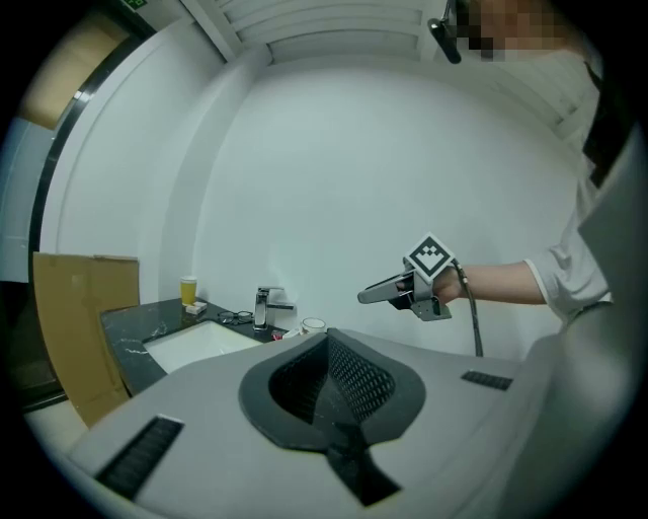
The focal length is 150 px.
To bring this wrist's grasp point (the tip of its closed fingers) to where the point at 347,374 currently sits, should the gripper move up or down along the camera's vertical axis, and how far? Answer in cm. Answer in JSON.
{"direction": "down", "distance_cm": 1.8}

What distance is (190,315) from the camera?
478mm

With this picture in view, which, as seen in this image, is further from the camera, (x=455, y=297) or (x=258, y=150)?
(x=258, y=150)

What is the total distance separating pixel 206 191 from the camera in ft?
2.280

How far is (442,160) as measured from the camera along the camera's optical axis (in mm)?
509

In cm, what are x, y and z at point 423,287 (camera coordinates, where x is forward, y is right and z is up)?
(22.4, 16.0, -4.8)

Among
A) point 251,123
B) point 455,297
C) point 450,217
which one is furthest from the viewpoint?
point 251,123

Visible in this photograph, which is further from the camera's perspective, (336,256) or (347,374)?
(336,256)

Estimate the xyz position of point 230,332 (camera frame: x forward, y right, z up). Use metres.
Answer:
(0.481, -0.359, -0.280)

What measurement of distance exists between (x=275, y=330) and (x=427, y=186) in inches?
32.19

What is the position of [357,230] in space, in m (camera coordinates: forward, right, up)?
(0.558, 0.118, 0.103)

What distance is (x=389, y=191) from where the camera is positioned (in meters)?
0.544

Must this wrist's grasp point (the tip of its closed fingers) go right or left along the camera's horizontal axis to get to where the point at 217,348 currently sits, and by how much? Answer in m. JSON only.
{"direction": "left", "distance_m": 0.355}

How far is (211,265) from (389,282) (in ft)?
2.644

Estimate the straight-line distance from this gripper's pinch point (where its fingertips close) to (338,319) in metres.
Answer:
0.483

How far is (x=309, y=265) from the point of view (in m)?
0.582

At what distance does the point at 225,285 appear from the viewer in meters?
0.645

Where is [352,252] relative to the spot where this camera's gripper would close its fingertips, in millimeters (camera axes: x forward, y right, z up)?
(448, 90, 73)

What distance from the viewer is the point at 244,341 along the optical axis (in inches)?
18.08

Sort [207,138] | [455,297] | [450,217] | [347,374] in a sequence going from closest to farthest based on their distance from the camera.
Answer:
[347,374]
[455,297]
[450,217]
[207,138]

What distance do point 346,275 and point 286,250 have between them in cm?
25.8

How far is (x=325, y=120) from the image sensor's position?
0.600m

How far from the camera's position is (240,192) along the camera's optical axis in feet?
2.137

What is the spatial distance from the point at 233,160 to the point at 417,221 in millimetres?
952

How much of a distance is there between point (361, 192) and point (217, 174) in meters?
0.791

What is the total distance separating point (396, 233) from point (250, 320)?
2.224 feet

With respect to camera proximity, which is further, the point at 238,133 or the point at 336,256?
the point at 238,133
